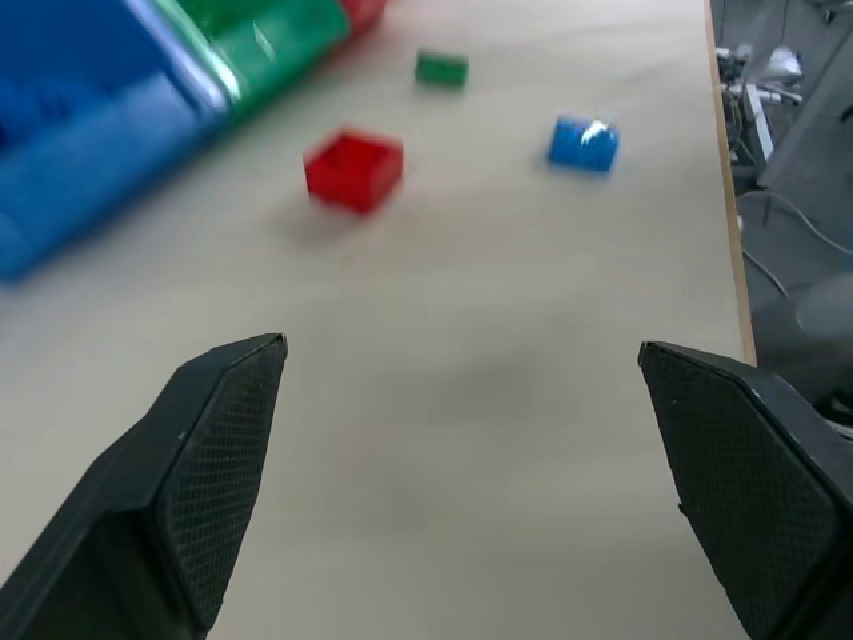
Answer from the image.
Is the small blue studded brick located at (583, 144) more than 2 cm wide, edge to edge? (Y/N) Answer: Y
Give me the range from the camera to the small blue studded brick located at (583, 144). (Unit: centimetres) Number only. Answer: 24.7
